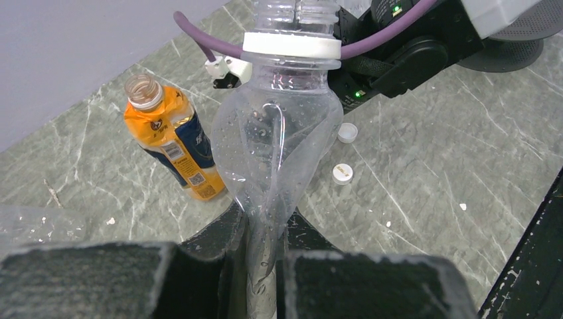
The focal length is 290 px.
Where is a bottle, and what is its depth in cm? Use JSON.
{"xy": [160, 117], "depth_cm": 27.6}
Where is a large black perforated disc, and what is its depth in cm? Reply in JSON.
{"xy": [505, 56], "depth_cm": 50.7}
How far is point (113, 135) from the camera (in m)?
0.50
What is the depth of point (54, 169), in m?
0.48
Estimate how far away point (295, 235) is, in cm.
8.7
